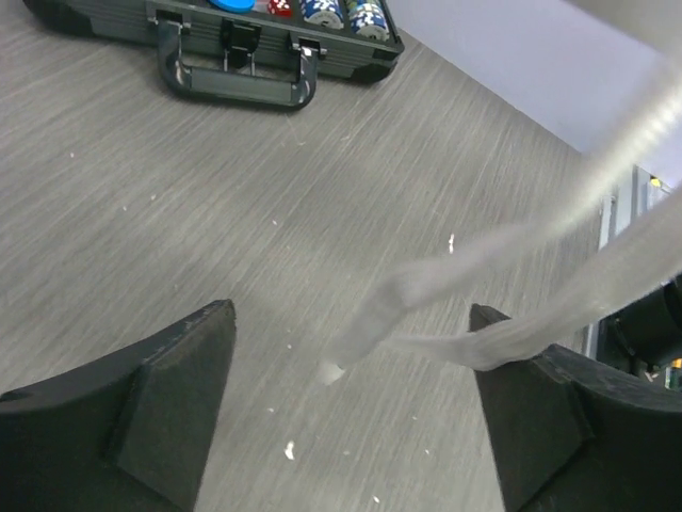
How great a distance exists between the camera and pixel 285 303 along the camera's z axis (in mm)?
337

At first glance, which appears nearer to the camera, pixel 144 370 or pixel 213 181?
pixel 144 370

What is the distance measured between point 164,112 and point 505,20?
426 mm

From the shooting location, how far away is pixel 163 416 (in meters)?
0.10

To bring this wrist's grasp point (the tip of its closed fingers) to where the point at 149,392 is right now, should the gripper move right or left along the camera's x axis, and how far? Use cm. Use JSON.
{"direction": "left", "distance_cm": 4.1}

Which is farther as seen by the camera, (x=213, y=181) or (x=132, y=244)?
(x=213, y=181)

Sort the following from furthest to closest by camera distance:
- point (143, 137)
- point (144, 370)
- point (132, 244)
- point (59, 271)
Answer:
point (143, 137), point (132, 244), point (59, 271), point (144, 370)

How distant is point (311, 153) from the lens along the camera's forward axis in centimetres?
42.5

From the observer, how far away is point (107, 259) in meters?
0.31

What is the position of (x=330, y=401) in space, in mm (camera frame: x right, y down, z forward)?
(-7, 98, 311)

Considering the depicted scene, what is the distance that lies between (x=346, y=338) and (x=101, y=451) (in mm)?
264

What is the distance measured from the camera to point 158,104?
39.3 centimetres

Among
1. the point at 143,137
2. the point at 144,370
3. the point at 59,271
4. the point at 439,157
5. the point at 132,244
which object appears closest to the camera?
the point at 144,370

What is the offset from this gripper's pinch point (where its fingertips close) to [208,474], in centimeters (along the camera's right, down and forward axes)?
(-7.8, 10.6, 11.5)

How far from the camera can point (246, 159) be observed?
0.39 m

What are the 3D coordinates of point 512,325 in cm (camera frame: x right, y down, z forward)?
(4.4, 1.8, 11.7)

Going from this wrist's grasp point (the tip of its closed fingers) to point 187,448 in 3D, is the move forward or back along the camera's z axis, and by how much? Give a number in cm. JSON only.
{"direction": "back", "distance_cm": 3.7}

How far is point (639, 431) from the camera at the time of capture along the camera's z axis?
61 mm

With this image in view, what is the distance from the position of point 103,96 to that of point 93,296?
0.18 m

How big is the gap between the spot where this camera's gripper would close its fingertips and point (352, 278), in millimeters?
219

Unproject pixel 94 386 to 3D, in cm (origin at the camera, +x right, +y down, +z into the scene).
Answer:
(-4.3, 2.3, 8.2)

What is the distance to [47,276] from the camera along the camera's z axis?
0.29 m

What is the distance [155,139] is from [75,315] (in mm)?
157

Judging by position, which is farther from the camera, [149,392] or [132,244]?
[132,244]

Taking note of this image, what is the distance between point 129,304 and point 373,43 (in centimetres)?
33.2

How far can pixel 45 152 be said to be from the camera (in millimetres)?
335

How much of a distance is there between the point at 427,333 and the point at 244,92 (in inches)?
10.32
